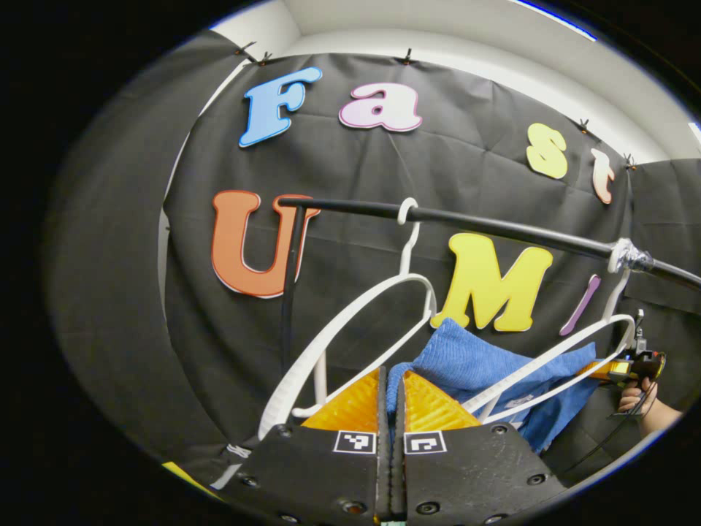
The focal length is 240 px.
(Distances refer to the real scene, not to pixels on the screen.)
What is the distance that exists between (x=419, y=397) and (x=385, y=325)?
0.432 m

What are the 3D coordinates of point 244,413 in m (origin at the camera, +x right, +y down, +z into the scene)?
(-0.443, 0.631, 0.649)

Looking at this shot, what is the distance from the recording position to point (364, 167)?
19.06 inches

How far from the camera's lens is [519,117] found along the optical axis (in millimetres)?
426

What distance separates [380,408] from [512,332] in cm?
65.9

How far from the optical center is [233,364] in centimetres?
58.3

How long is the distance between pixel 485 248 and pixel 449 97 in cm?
49.3

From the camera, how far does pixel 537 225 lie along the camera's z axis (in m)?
0.460

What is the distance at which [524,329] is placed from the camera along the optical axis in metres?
0.515

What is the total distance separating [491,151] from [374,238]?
401 mm

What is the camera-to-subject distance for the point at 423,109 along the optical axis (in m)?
0.456

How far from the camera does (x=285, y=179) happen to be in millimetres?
495

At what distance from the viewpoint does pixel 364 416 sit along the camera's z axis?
84 mm

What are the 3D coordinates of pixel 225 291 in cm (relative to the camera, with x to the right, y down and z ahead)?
(-31.6, 7.6, 52.4)

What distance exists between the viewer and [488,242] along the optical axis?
1.533 feet

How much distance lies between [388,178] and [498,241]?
1.009ft

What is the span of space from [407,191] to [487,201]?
197 mm

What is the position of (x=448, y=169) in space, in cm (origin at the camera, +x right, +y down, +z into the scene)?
(21.8, -25.0, 46.8)
